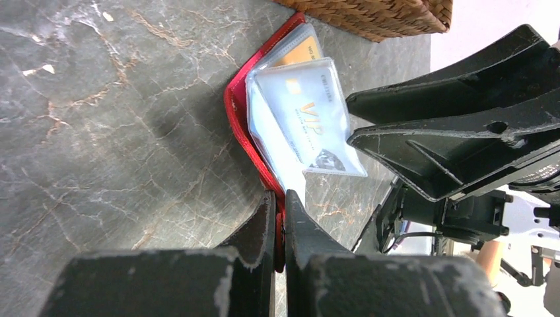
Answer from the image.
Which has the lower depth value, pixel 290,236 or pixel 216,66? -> Pixel 290,236.
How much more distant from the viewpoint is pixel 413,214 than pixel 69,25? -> 36.3 centimeters.
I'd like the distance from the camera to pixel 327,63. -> 15.5 centimeters.
